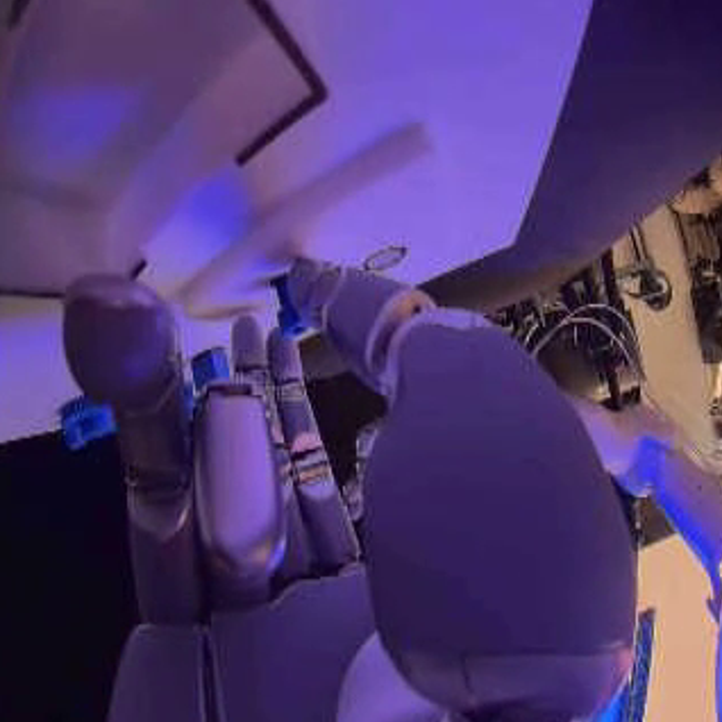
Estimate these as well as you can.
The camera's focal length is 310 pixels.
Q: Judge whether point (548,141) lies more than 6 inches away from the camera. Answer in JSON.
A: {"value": false}
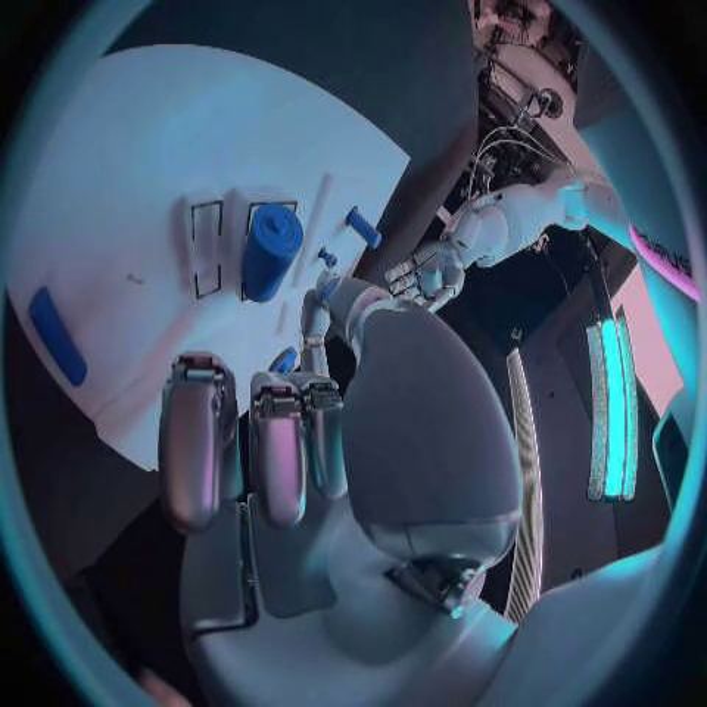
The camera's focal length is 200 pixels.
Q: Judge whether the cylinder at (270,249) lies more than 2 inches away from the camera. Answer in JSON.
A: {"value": true}
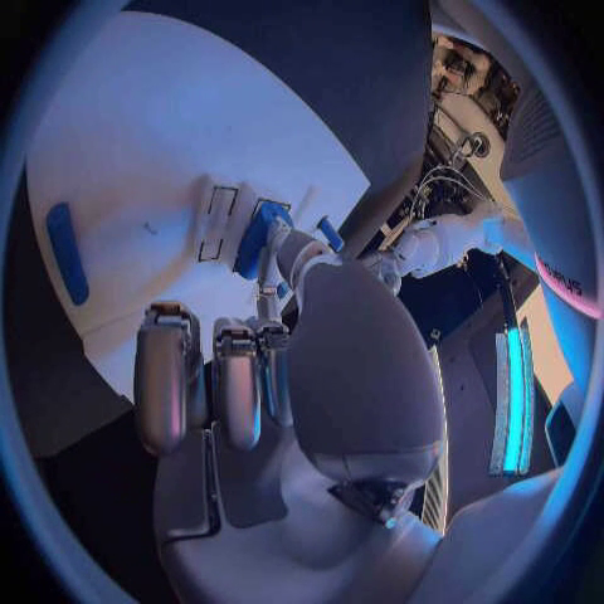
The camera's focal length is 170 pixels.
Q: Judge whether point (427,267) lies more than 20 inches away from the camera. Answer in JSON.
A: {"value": false}
